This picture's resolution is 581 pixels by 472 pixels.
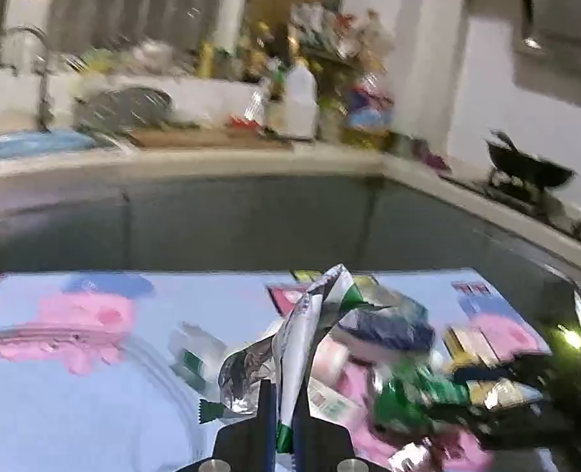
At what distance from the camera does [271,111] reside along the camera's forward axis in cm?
126.7

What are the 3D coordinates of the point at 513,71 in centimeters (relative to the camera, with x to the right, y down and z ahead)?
(85.2, -66.4, 126.0)

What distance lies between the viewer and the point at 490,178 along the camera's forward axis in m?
1.170

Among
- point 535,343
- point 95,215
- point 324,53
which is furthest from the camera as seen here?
point 324,53

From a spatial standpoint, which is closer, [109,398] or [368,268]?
[109,398]

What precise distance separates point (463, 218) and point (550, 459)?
747mm

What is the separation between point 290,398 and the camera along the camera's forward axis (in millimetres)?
108

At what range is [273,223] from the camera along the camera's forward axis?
3.188 ft

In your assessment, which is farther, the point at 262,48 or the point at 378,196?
the point at 262,48

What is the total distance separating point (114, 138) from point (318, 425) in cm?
86.5

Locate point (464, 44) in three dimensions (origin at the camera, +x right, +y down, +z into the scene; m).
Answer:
(0.706, -0.806, 1.378)

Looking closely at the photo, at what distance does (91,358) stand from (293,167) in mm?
685

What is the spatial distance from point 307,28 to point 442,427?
4.366 ft

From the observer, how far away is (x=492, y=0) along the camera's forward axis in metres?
1.248

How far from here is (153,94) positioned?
3.378ft

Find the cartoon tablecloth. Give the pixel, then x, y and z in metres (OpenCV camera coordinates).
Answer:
[28, 402], at (-0.250, 0.149, 0.290)

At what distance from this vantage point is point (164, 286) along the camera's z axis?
0.528 metres

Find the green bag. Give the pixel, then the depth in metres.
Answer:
(415, 395), 0.322 metres

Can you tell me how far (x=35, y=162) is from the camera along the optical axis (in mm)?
574
